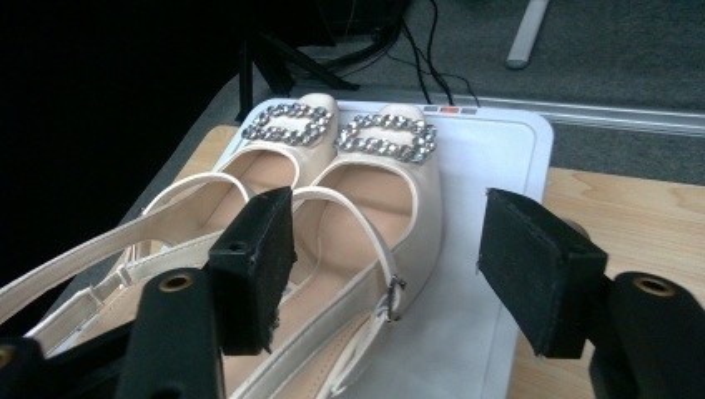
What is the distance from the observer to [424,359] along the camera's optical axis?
0.577 feet

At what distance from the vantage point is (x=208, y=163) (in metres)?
0.58

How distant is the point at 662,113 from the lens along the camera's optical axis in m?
1.01

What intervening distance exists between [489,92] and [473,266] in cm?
122.9

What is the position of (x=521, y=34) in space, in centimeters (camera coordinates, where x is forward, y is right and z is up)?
(133.6, 63.0, 61.4)

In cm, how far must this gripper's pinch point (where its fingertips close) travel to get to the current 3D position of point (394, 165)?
9.3

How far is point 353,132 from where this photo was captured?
22.6 centimetres

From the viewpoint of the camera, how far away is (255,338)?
7.4cm

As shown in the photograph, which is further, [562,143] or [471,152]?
[562,143]

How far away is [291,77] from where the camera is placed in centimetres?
170.0

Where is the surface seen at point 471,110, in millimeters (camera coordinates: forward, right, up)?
(245, 81, 60)

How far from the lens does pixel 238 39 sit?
4.644 feet

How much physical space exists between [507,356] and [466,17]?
1.68 meters

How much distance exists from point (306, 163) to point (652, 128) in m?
1.19

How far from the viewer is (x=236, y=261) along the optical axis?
2.74 inches

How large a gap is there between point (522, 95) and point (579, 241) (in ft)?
4.31

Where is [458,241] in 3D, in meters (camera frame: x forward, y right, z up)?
(0.201, 0.059, -0.024)

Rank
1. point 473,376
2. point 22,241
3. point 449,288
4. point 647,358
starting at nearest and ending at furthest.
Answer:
point 647,358 → point 473,376 → point 449,288 → point 22,241

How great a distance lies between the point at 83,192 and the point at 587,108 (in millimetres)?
1582

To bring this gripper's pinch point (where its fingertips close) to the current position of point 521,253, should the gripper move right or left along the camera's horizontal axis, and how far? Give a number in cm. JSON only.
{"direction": "right", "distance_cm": 3.1}

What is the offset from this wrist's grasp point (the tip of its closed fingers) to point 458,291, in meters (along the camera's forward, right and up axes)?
(0.074, 0.046, -0.041)

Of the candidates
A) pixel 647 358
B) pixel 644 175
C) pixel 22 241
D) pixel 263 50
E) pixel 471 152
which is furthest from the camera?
pixel 263 50

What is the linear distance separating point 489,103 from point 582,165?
1.217 ft

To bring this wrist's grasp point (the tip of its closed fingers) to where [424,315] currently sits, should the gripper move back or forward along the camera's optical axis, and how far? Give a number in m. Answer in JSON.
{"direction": "forward", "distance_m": 0.075}

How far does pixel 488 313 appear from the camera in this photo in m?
0.18

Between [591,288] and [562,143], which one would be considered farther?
[562,143]

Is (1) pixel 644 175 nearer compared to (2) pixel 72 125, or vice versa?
(1) pixel 644 175
